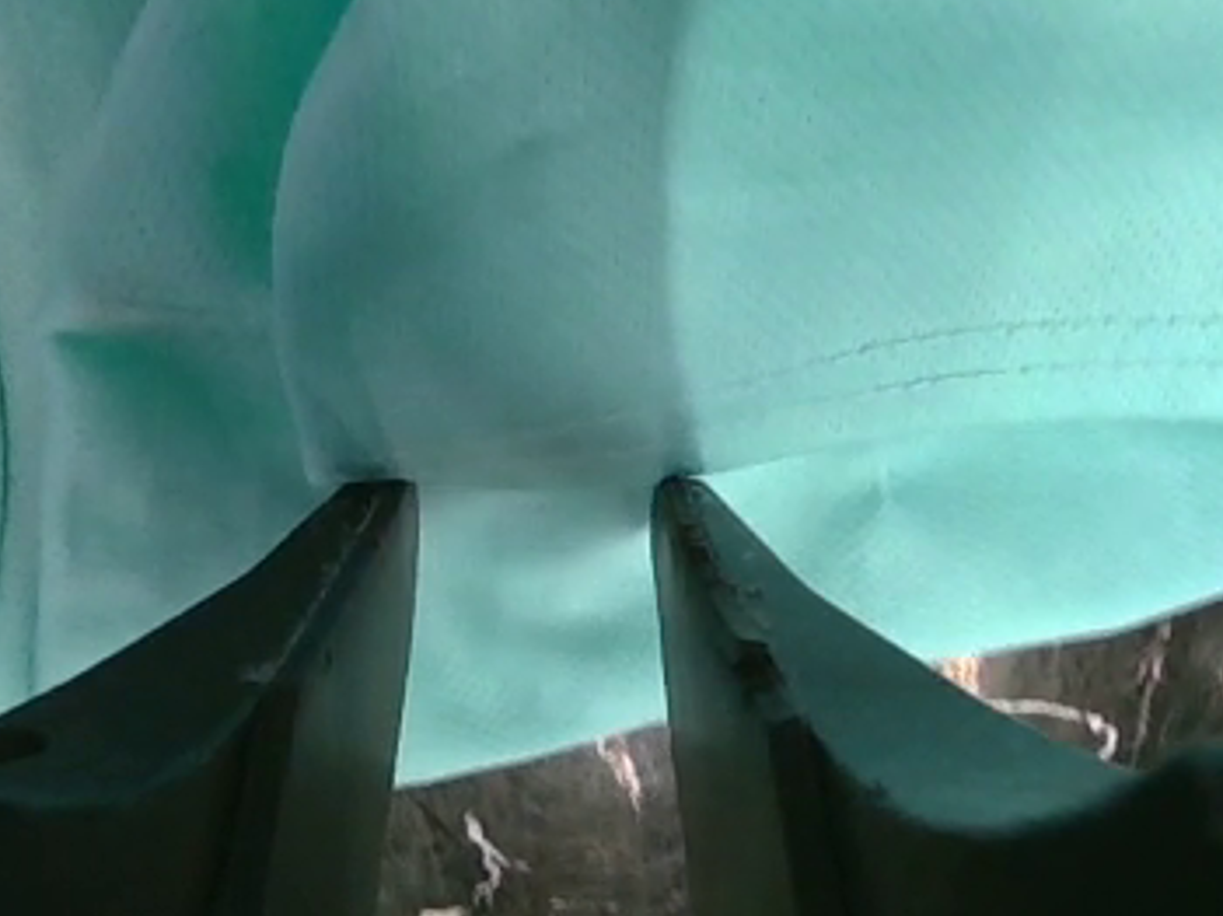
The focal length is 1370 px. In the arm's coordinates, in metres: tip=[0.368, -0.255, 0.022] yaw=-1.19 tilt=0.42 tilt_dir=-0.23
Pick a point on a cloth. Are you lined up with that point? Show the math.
Cloth: at (938, 15)
Spot straight below the gripper: (528, 499)
Offset right in the picture ≈ 0.036 m
Offset up in the picture ≈ 0.056 m
Picture right, in the arm's axes = (cos(yaw), sin(yaw)) = (cos(-1.19), sin(-1.19)) = (0.372, -0.928)
Picture up, in the arm's axes = (-sin(yaw), cos(yaw)) = (0.928, 0.372)
Move = offset right * picture right + offset up * picture up = 0.036 * (0.372, -0.928) + 0.056 * (0.928, 0.372) = (0.065, -0.013) m
Goal = tip + move = (0.368, -0.255) + (0.065, -0.013) = (0.433, -0.268) m
Length of the move = sqrt(0.065^2 + (-0.013)^2) = 0.066 m
Lined up (within 0.02 m)? 0.066 >= 0.02, so no
